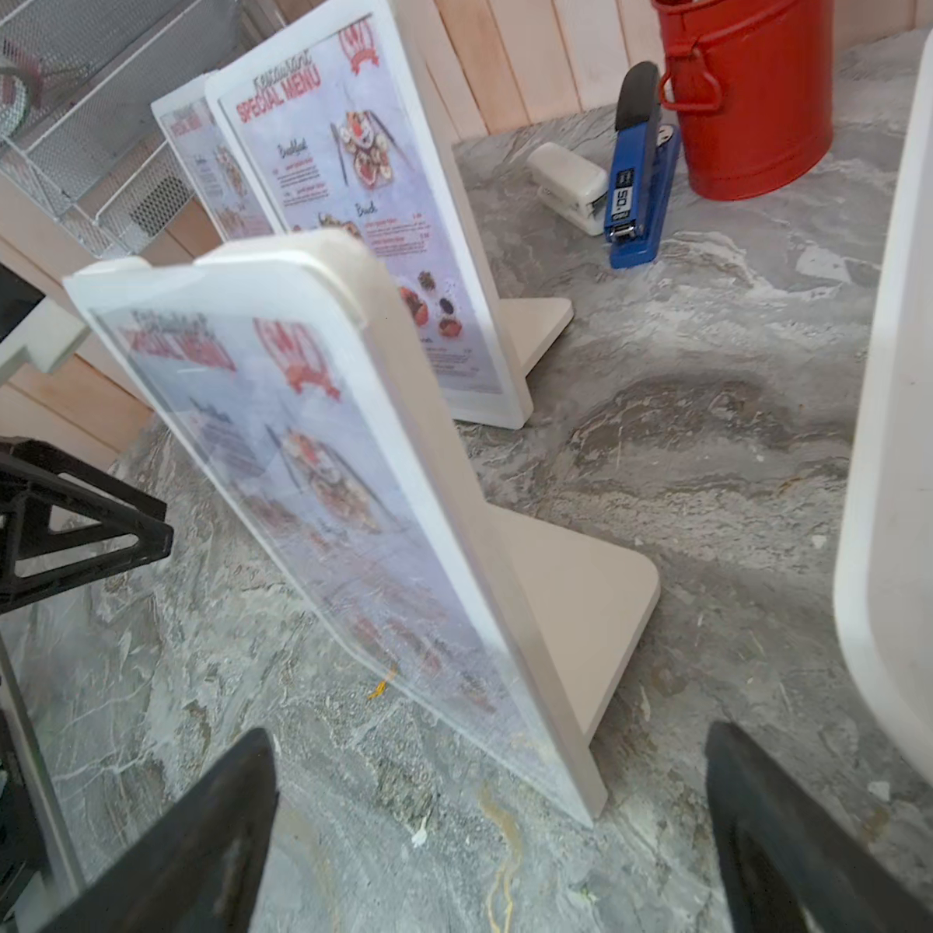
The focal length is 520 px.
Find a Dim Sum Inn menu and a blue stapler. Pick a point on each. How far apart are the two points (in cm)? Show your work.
Dim Sum Inn menu: at (320, 124), depth ≈ 27.4 cm
Blue stapler: at (647, 150), depth ≈ 37.3 cm
Offset in the image plane ≈ 20.5 cm
Depth offset = 37.3 - 27.4 = 9.9 cm
Distance = √(offset in the image plane² + depth offset²) = √(20.5² + 9.9²) = 22.8 cm
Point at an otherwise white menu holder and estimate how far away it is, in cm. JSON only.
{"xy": [487, 607], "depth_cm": 12.8}
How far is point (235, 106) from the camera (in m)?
0.295
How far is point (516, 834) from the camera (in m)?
0.223
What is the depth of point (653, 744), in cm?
21.6
